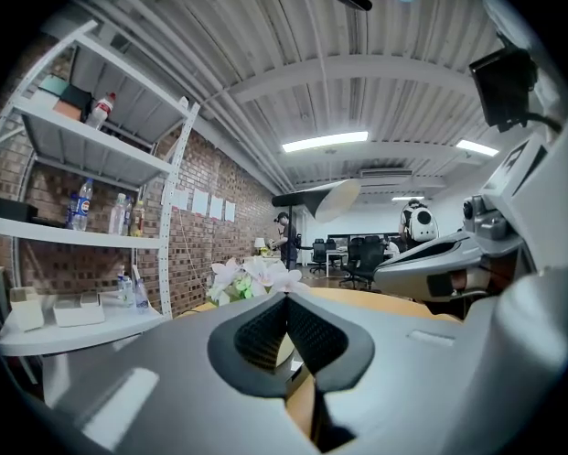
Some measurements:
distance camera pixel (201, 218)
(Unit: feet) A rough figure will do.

5

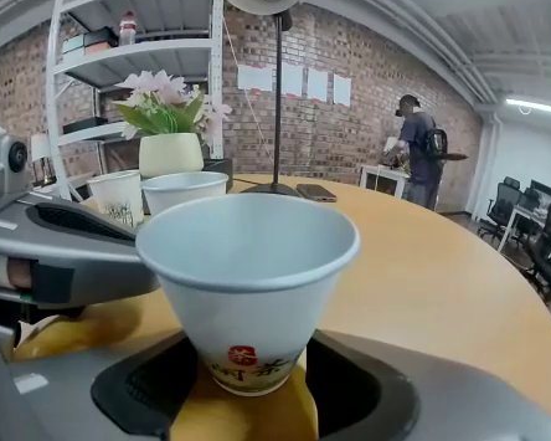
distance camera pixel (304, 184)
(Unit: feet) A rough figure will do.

2

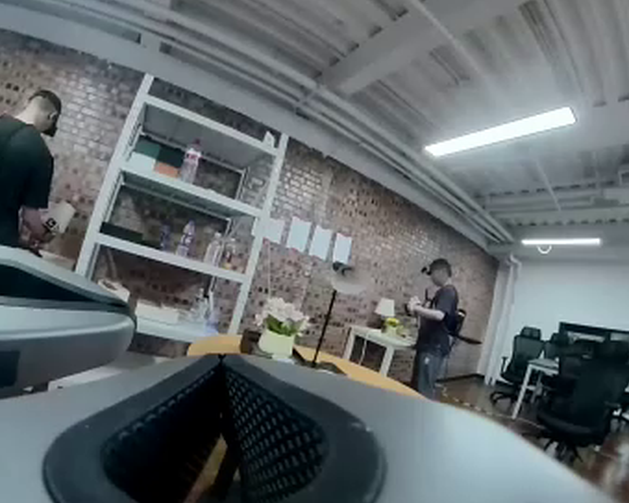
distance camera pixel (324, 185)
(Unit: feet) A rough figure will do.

9

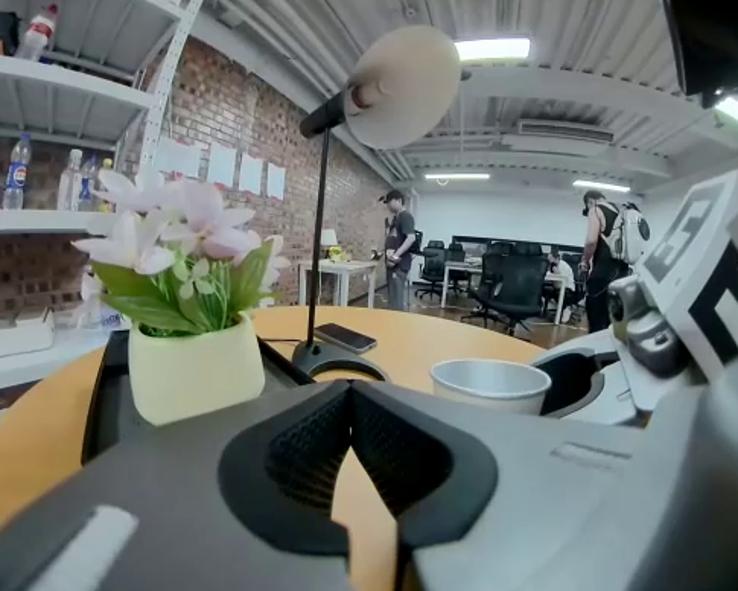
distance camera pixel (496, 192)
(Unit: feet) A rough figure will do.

13

